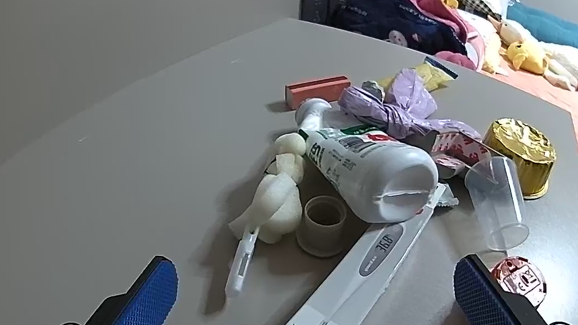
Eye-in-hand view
I'm curious how long the thing located at (321, 224) is. Answer in centimeters. Roughly is fine. Answer: 4
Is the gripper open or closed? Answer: The gripper is open, with its two blue-padded fingers spread wide apart.
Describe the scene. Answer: A grey surface holds a cluster of small items, including a white bottle on its side, a long white box, a small red block, a crumpled purple plastic bag, a clear plastic cup and a gold foil-covered item. Two gripper fingers show at the bottom edge. Fabric and soft toys, some of them yellow, are in the background at the top right.
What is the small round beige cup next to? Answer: It is next to the white bottle lying on its side.
